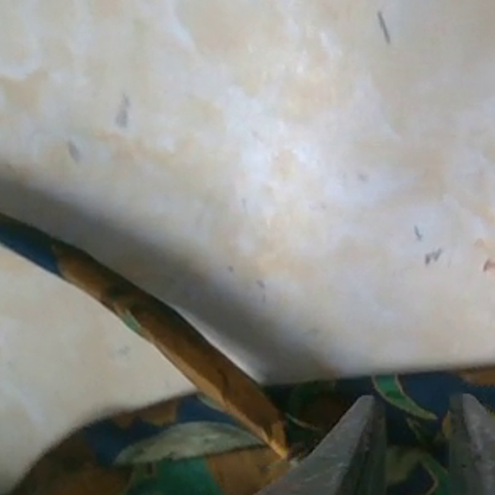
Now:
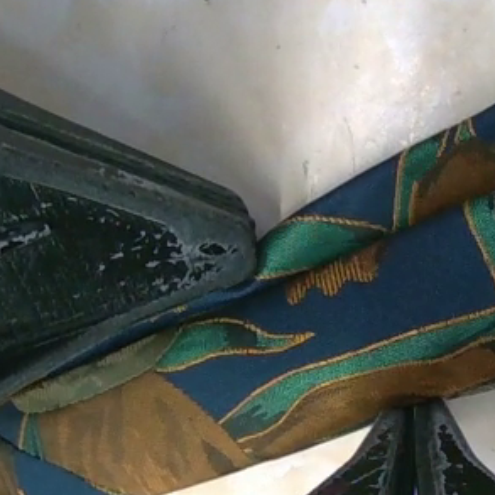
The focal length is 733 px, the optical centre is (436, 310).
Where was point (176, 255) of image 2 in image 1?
moved
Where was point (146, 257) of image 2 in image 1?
moved
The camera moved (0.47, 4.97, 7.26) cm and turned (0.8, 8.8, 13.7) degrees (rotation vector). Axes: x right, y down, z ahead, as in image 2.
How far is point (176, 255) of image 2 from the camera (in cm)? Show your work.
Same point in image 1: it moved, so can't triangulate
Depth ~ 12.5 cm
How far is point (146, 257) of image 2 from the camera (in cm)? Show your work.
Same point in image 1: it moved, so can't triangulate
Depth ~ 12.2 cm
